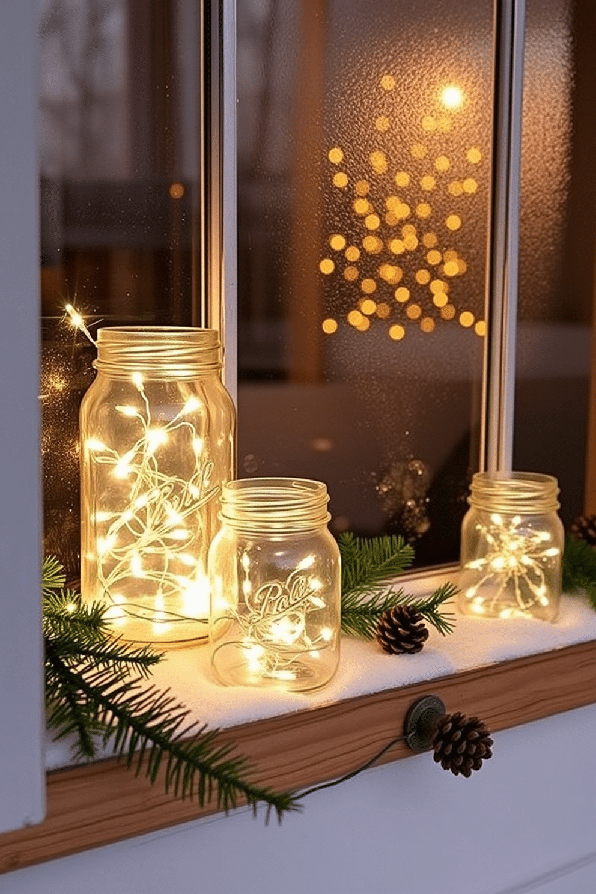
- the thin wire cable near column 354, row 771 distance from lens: 97.9 cm.
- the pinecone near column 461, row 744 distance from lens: 97.0 cm.
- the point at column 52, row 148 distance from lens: 100.4 cm.
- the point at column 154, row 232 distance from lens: 104.6 cm.
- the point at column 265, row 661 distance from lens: 97.8 cm.
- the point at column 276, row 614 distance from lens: 97.6 cm.
